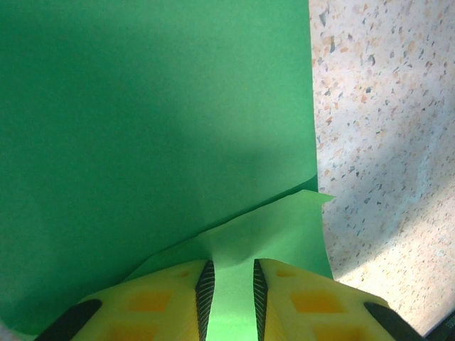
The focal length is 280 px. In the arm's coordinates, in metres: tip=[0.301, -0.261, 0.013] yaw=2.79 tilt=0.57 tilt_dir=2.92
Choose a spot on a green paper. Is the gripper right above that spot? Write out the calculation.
Green paper: at (281, 231)
Spot straight below the gripper: (227, 267)
Gap right in the picture ~ 0.023 m
Gap up in the picture ~ 0.007 m
Picture right, in the arm's axes = (cos(yaw), sin(yaw)) = (cos(2.79), sin(2.79)) = (-0.939, 0.344)
Picture up, in the arm's axes = (-sin(yaw), cos(yaw)) = (-0.344, -0.939)
Move = gap right * picture right + gap up * picture up = 0.023 * (-0.939, 0.344) + 0.007 * (-0.344, -0.939) = (-0.024, 0.001) m
Goal = tip + move = (0.301, -0.261) + (-0.024, 0.001) = (0.277, -0.260) m
Length of the move = sqrt((-0.024)**2 + 0.001**2) = 0.024 m
Lined up (within 0.02 m)? 0.024 >= 0.02, so no
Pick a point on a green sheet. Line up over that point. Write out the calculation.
Green sheet: at (157, 116)
Spot straight below the gripper: (227, 267)
Gap right in the picture ~ -0.019 m
Gap up in the picture ~ 0.054 m
Picture right, in the arm's axes = (cos(yaw), sin(yaw)) = (cos(2.79), sin(2.79)) = (-0.939, 0.344)
Picture up, in the arm's axes = (-sin(yaw), cos(yaw)) = (-0.344, -0.939)
Move = gap right * picture right + gap up * picture up = -0.019 * (-0.939, 0.344) + 0.054 * (-0.344, -0.939) = (-0.001, -0.057) m
Goal = tip + move = (0.301, -0.261) + (-0.001, -0.057) = (0.300, -0.318) m
Length of the move = sqrt((-0.001)**2 + (-0.057)**2) = 0.057 m
Already lined up (within 0.02 m)? 0.057 >= 0.02, so no
